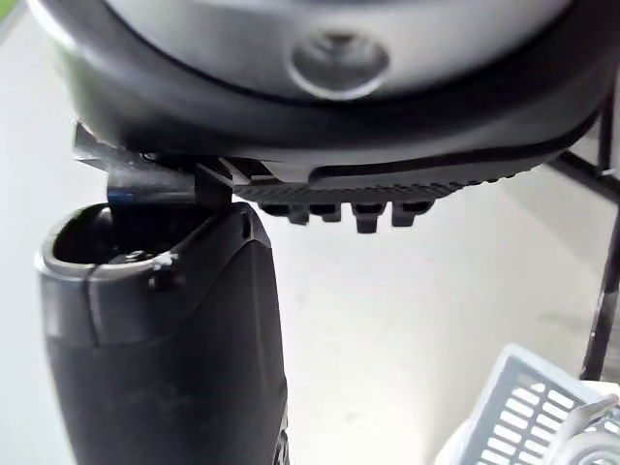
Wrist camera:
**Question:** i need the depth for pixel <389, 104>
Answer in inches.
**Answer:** About 2.0 in.

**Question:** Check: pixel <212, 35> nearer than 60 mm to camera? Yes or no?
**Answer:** Yes.

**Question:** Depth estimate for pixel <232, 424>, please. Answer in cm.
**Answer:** About 6.5 cm.

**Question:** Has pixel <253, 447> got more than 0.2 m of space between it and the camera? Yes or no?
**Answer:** No.

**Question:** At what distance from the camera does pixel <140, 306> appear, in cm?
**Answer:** About 4.7 cm.

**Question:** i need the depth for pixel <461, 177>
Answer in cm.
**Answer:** About 7.0 cm.

